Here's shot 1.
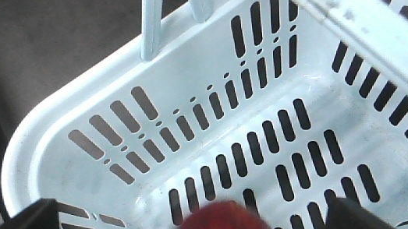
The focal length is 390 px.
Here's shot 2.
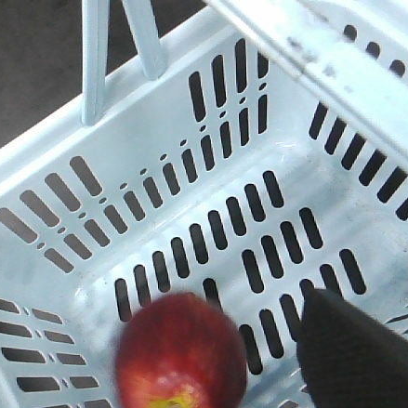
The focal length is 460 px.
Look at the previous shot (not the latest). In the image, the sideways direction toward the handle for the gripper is right.
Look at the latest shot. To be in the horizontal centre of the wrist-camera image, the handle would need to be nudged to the left.
